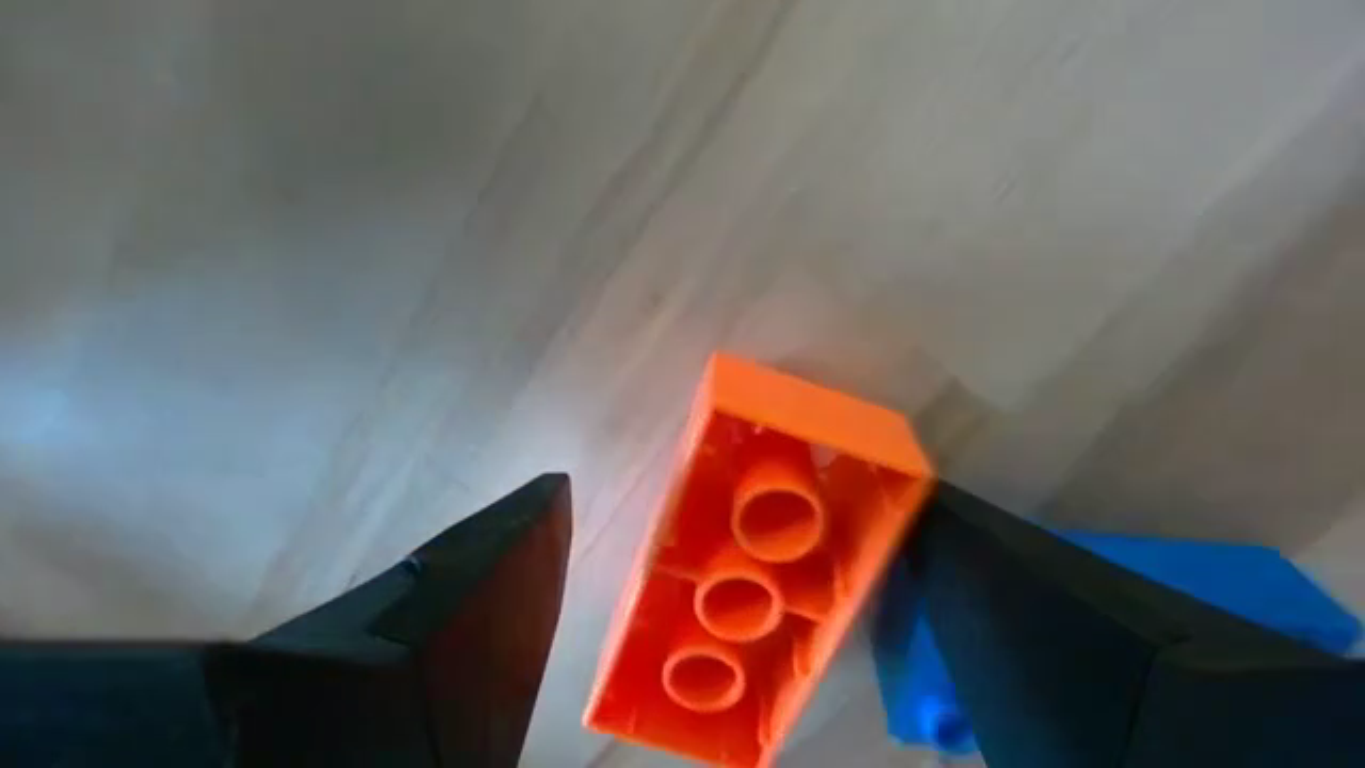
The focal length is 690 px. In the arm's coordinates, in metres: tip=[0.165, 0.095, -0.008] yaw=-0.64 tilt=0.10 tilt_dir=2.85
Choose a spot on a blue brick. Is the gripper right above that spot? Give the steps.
Blue brick: at (1227, 574)
Where the gripper would land: (751, 510)
Error right in the picture ≈ 0.076 m
Error up in the picture ≈ -0.010 m
Picture right, in the arm's axes = (cos(yaw), sin(yaw)) = (cos(-0.64), sin(-0.64)) = (0.802, -0.597)
Picture up, in the arm's axes = (-sin(yaw), cos(yaw)) = (0.597, 0.802)
Move = error right * picture right + error up * picture up = 0.076 * (0.802, -0.597) + (-0.010) * (0.597, 0.802) = (0.055, -0.053) m
Target = tip + move = (0.165, 0.095) + (0.055, -0.053) = (0.220, 0.042) m
Distance to move = sqrt(0.055^2 + (-0.053)^2) = 0.076 m
Lined up (within 0.02 m)? 0.076 >= 0.02, so no
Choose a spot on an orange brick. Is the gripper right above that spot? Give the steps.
Orange brick: at (760, 566)
Where the gripper would land: (751, 510)
Error right in the picture ≈ 0.002 m
Error up in the picture ≈ -0.002 m
Picture right, in the arm's axes = (cos(yaw), sin(yaw)) = (cos(-0.64), sin(-0.64)) = (0.802, -0.597)
Picture up, in the arm's axes = (-sin(yaw), cos(yaw)) = (0.597, 0.802)
Move = error right * picture right + error up * picture up = 0.002 * (0.802, -0.597) + (-0.002) * (0.597, 0.802) = (0.000, -0.003) m
Target = tip + move = (0.165, 0.095) + (0.000, -0.003) = (0.165, 0.092) m
Distance to move = sqrt(0.000^2 + (-0.003)^2) = 0.003 m
Lined up (within 0.02 m)? 0.003 < 0.02, so yes
